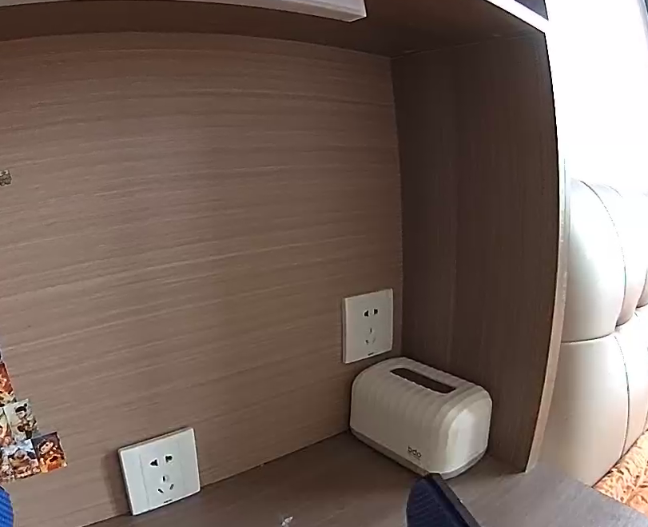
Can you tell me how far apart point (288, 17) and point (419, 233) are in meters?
0.321

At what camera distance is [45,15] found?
0.298m

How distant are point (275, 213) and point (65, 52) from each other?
0.886 ft

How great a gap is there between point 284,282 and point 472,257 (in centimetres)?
22.8

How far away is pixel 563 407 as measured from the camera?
709 millimetres

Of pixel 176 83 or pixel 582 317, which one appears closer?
pixel 176 83

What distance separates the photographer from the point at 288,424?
1.876 feet

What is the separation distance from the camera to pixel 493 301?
55.9cm

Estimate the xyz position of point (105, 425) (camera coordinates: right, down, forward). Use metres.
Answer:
(-0.211, 0.156, 0.426)

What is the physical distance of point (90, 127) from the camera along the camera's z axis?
1.283ft

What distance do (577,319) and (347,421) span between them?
16.29 inches

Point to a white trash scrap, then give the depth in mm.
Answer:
[288, 521], 451 mm

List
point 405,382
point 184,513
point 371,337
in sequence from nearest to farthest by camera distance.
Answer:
1. point 184,513
2. point 405,382
3. point 371,337

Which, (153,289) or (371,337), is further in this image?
(371,337)

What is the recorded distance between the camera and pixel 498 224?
54.0cm

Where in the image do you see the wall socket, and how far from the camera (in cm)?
(160,471), 45.8 cm

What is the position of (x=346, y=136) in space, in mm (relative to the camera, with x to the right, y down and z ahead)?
(31, -152, 579)

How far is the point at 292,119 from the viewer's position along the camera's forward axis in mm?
528

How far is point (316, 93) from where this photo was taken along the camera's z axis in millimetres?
546
